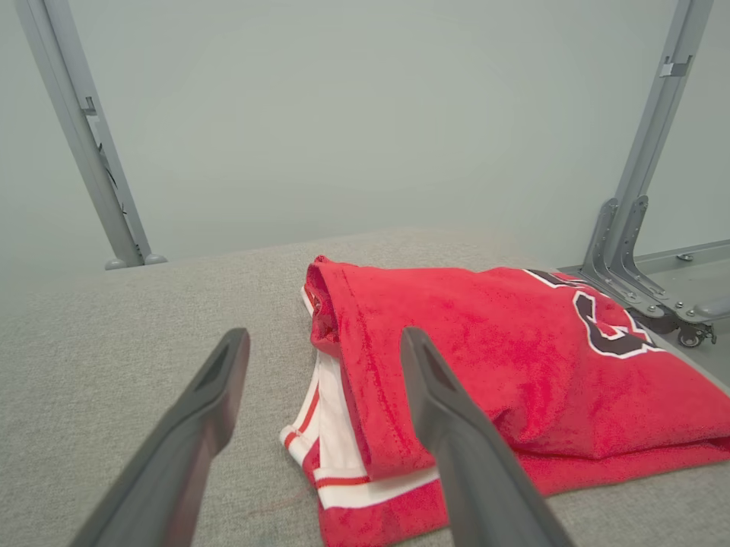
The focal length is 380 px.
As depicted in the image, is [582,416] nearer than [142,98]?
Yes

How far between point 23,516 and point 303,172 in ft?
1.999

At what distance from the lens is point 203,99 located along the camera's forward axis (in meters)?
0.573

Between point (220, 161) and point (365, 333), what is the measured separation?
1.795ft

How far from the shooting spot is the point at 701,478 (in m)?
0.176

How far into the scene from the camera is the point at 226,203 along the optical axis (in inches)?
25.85

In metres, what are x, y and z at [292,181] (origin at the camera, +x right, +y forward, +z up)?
(-0.132, 0.673, 0.162)

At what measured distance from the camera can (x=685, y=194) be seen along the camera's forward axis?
918mm

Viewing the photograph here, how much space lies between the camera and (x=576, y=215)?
883mm

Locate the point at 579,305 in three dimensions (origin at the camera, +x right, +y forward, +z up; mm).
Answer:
(122, 230, -19)

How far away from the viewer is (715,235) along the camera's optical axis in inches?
39.82

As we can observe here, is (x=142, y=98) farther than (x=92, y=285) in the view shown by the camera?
Yes

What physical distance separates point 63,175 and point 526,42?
31.13 inches

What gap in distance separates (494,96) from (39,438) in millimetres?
769

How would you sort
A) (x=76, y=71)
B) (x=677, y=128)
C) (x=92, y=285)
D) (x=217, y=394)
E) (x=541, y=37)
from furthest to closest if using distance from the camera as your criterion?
(x=677, y=128), (x=541, y=37), (x=76, y=71), (x=92, y=285), (x=217, y=394)

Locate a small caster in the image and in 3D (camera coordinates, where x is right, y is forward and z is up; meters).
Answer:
(692, 334), at (0.636, 0.786, -0.121)

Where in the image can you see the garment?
(500, 356)

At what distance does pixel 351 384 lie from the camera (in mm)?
159

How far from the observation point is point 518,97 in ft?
2.349
